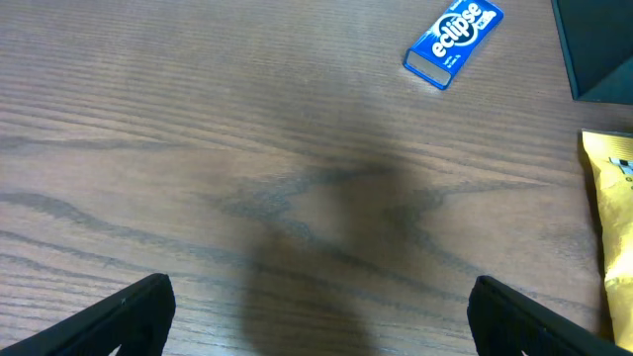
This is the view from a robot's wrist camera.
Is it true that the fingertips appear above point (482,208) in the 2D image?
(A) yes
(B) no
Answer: B
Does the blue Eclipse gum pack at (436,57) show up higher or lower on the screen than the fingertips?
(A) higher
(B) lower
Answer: A
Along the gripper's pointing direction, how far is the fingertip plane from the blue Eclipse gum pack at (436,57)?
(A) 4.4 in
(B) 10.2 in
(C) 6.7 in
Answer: C
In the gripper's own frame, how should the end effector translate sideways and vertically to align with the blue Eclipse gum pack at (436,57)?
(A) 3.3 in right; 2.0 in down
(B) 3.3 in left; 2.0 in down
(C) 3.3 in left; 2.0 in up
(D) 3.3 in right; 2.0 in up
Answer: D
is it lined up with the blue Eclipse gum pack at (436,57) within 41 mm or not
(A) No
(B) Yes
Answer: A
